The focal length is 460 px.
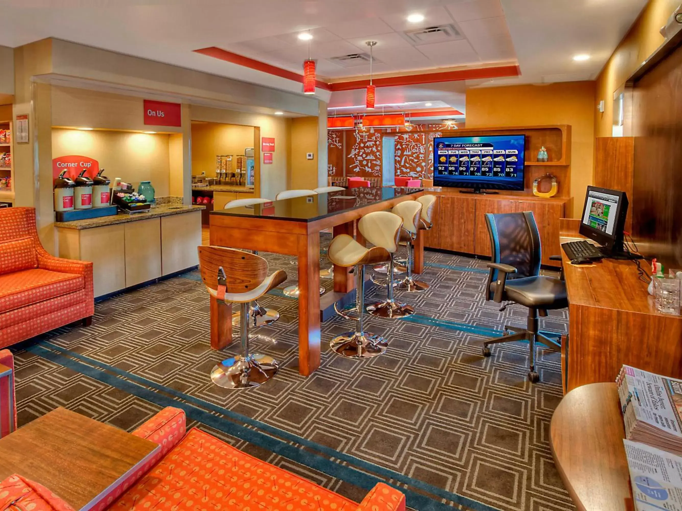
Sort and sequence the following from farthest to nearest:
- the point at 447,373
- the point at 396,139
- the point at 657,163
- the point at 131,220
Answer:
the point at 396,139 > the point at 131,220 > the point at 447,373 > the point at 657,163

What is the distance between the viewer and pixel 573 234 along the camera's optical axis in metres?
3.81

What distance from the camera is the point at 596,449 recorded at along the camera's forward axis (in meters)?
1.12

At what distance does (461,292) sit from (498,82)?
342 centimetres

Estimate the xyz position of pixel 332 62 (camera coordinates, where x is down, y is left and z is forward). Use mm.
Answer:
(-2680, 119, 6397)

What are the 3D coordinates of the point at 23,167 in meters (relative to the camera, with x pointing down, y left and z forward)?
(-0.90, 3.22, 4.77)

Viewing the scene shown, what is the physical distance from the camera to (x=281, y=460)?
230 centimetres

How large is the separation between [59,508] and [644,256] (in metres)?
3.05

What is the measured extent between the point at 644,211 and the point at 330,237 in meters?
6.06

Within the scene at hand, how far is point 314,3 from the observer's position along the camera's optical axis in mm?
3398

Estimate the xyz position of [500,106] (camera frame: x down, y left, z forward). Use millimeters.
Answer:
(-2262, -2424, 6929)

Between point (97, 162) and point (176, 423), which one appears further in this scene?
point (97, 162)

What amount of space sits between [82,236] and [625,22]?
17.4 ft

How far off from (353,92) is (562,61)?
3.84 metres

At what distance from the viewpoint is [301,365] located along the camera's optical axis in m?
3.22

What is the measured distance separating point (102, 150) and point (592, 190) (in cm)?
549

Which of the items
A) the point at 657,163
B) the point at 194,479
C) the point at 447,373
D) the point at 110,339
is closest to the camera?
the point at 194,479

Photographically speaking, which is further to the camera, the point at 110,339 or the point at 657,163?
the point at 110,339

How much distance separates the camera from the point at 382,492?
1.24m

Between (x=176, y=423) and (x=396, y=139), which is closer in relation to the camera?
(x=176, y=423)

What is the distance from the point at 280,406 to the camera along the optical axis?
282 centimetres

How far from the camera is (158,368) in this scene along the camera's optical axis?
3.33 m

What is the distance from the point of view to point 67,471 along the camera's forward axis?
4.16ft
